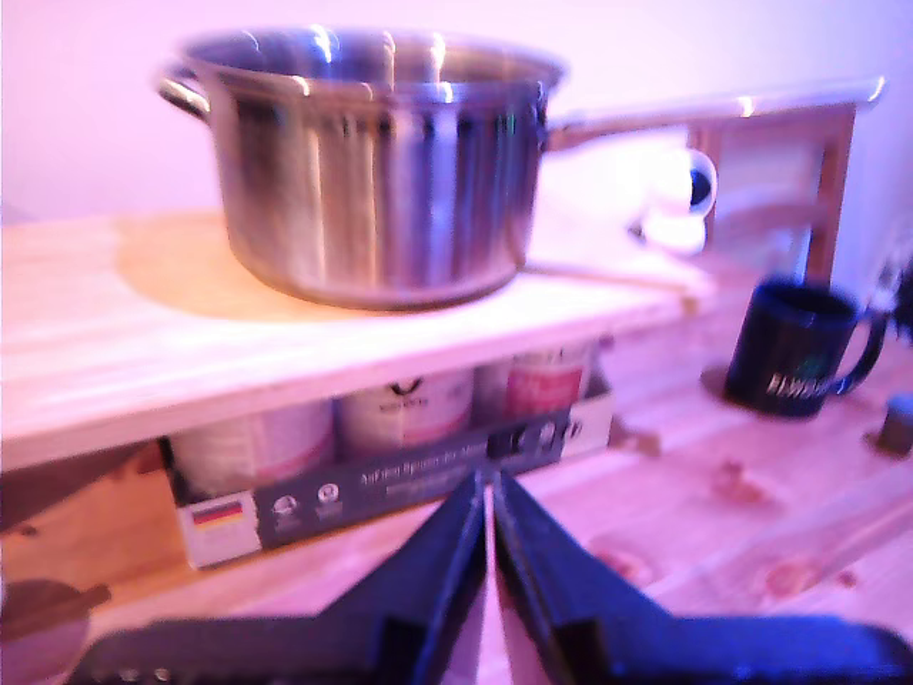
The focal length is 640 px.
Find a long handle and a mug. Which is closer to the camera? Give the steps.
Long handle: at (568, 134), depth ≈ 39.9 cm
Mug: at (796, 328), depth ≈ 52.0 cm
Compare the depths: 39.9 < 52.0
Closer to the camera: long handle
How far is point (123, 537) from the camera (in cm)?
40.4
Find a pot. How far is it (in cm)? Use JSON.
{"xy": [378, 153], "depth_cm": 32.8}
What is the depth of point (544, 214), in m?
0.551
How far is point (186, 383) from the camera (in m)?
0.309
